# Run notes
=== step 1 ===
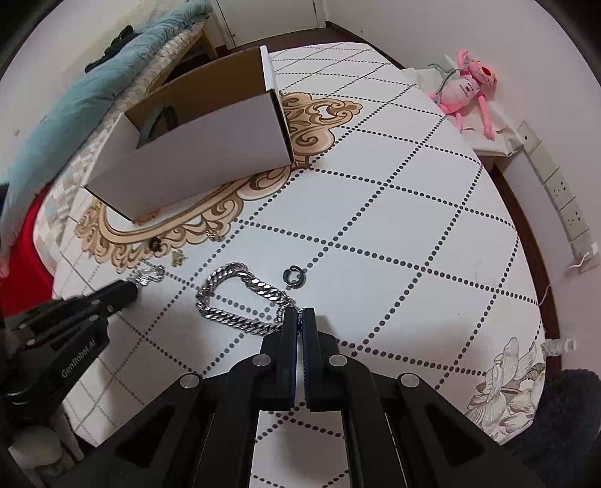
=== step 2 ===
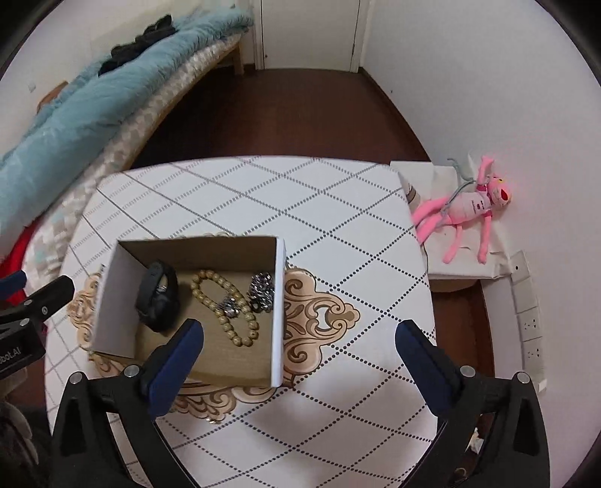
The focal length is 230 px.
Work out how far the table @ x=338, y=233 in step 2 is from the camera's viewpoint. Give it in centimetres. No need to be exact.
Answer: It's about 27 cm away.
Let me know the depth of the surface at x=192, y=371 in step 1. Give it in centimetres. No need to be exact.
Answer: 13 cm from the camera.
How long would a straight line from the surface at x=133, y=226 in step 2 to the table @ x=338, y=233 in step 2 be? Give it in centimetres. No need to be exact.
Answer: It's about 29 cm.
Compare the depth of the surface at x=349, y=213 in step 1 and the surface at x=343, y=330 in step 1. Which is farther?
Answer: The surface at x=349, y=213 in step 1 is the farther one.
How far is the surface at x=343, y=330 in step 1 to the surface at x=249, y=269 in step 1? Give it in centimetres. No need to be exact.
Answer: I get 7 cm.
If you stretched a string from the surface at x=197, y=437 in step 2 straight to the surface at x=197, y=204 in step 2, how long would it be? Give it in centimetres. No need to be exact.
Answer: They're about 29 cm apart.
